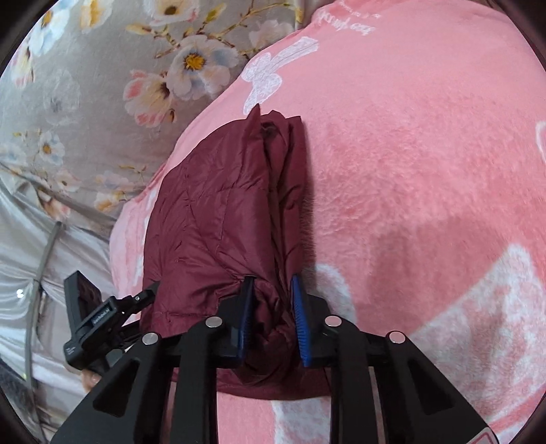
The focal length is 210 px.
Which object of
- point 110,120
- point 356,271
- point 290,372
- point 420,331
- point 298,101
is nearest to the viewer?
point 420,331

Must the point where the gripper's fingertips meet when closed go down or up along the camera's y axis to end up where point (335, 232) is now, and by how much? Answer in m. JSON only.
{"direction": "up", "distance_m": 0.034}

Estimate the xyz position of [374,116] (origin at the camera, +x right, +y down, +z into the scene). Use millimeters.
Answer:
(89, -100, 153)

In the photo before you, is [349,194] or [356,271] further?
[349,194]

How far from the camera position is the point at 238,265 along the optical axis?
126 mm

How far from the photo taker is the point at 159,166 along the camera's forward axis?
71.3 cm

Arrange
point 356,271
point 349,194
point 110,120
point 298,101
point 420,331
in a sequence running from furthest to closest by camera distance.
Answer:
1. point 110,120
2. point 298,101
3. point 349,194
4. point 356,271
5. point 420,331

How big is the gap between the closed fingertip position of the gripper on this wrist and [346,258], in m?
0.049

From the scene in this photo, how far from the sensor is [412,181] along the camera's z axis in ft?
0.370

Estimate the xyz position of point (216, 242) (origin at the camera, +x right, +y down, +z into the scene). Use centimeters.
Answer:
(-3.9, 0.9, 14.0)

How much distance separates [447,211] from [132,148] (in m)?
0.818

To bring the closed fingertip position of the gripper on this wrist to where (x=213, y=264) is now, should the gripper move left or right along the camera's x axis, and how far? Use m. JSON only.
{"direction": "left", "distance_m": 0.042}

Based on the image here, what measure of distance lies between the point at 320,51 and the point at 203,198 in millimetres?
335

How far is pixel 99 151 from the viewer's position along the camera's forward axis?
52.4 centimetres

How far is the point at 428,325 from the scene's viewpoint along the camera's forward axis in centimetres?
7.9

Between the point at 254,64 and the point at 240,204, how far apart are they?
21.14 inches

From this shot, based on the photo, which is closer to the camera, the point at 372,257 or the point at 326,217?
the point at 372,257

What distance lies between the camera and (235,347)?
2.63 inches

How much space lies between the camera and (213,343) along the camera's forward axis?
2.64 inches

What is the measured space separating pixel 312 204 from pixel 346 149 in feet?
0.187

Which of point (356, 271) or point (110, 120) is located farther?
point (110, 120)

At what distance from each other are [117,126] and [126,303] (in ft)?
2.011

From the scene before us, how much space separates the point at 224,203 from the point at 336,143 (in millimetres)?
112

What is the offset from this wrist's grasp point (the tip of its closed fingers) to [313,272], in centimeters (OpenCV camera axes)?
(2.7, -0.6, 1.6)

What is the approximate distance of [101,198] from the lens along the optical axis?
2.320ft

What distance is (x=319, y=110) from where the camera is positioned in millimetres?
213

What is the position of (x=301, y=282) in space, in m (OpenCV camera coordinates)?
(0.014, 0.028, 0.108)
